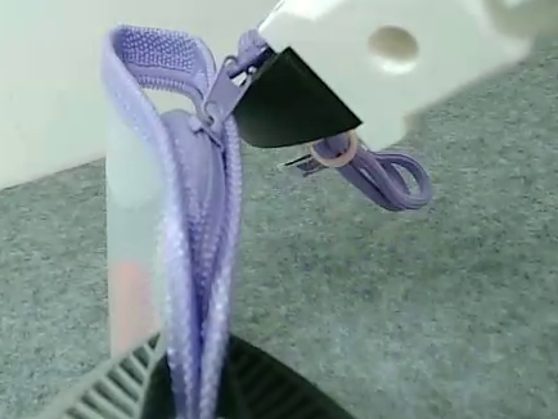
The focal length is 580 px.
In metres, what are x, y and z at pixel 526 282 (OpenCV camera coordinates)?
(0.155, 0.046, 0.378)

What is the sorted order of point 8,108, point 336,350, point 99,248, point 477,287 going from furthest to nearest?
point 8,108
point 99,248
point 477,287
point 336,350

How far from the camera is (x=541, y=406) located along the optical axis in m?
0.31

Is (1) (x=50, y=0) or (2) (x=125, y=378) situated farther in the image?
(1) (x=50, y=0)

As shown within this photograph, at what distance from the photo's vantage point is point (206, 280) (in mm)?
124

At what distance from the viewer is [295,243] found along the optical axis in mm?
409

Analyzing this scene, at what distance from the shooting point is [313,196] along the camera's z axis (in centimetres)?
45.2

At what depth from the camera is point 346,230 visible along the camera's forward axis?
0.42 meters

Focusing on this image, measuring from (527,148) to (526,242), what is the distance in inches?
4.61

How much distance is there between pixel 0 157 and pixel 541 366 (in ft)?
1.35

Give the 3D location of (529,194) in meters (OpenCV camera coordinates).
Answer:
(0.183, -0.010, 0.448)

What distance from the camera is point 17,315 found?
360 millimetres

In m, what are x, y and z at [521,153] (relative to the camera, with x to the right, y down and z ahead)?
(0.193, -0.044, 0.489)

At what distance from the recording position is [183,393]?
0.11 meters

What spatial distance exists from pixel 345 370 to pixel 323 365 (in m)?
0.01

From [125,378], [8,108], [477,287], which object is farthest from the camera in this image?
[8,108]

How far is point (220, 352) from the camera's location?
119mm

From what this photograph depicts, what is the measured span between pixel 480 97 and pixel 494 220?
0.580 ft

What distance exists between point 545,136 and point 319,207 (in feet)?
0.68

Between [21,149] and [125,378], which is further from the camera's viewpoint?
[21,149]

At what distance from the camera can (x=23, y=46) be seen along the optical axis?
427 mm

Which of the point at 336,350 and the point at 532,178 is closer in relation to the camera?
the point at 336,350

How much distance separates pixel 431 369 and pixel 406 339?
0.02 metres
